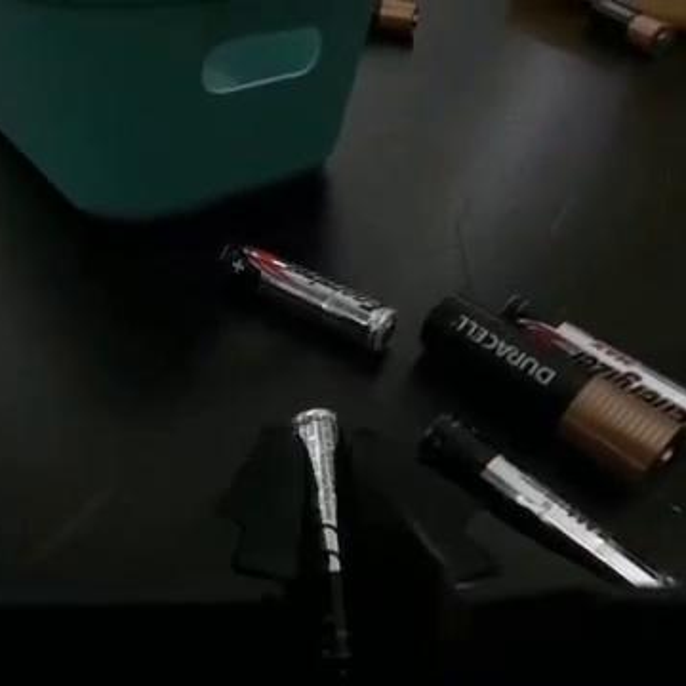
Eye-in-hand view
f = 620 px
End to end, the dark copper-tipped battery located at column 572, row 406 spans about 2 inches.
